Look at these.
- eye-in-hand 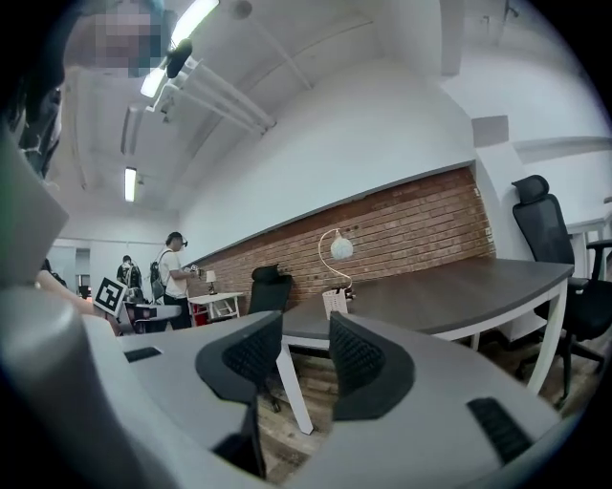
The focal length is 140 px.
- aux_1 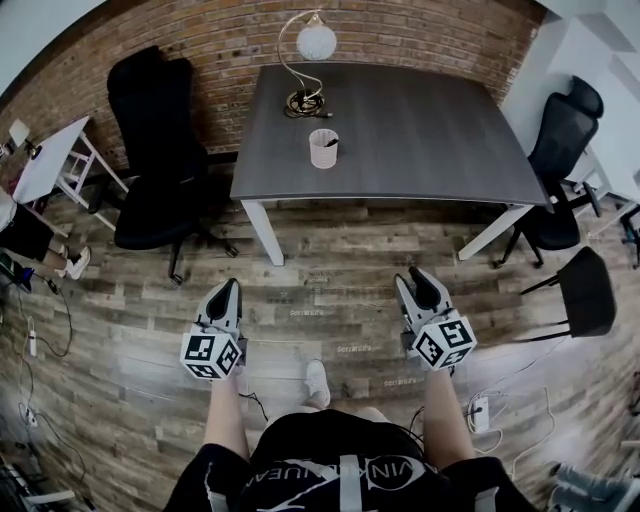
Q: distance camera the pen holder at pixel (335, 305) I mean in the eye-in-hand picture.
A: 1.6 ft.
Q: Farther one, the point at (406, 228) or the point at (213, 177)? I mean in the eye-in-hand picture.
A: The point at (213, 177).
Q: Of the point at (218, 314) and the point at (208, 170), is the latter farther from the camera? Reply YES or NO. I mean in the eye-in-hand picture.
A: YES.
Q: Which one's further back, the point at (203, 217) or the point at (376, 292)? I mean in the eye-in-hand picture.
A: The point at (203, 217).
